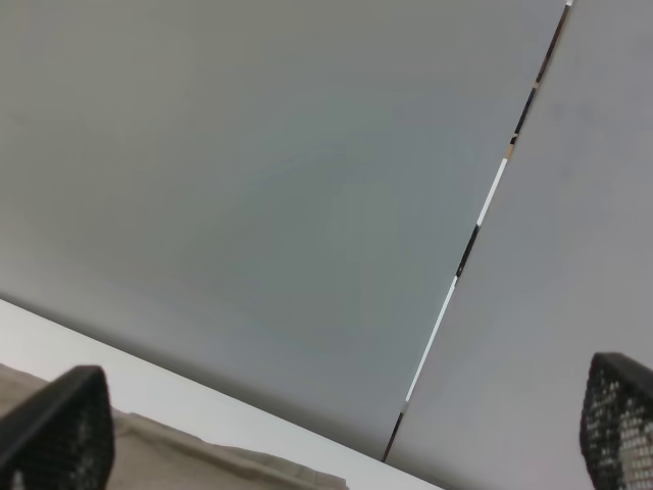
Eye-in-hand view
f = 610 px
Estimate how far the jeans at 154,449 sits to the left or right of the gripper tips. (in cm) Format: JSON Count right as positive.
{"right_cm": -13.0}
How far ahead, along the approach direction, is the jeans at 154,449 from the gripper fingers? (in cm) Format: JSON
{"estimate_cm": 27.2}
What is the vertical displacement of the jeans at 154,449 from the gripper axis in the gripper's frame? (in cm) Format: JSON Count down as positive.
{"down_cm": 24.1}
